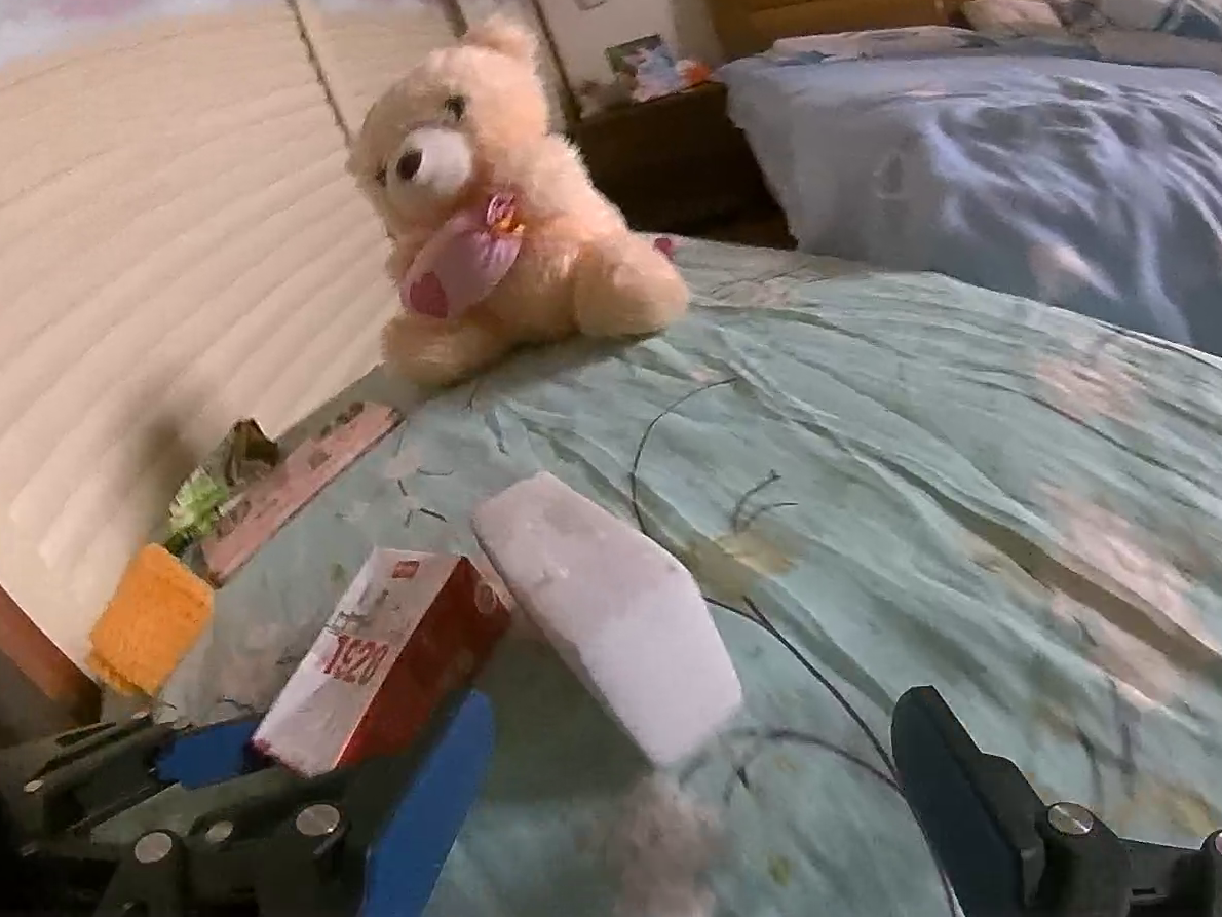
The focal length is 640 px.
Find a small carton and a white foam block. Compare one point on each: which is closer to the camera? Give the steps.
Small carton: at (415, 626), depth ≈ 16.8 cm
White foam block: at (620, 608), depth ≈ 11.8 cm
Depths: 11.8 < 16.8
Closer: white foam block
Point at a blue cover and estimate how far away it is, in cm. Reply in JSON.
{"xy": [1099, 167], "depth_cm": 28.2}
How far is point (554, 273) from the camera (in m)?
0.330
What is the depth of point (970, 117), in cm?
33.6
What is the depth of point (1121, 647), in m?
0.133
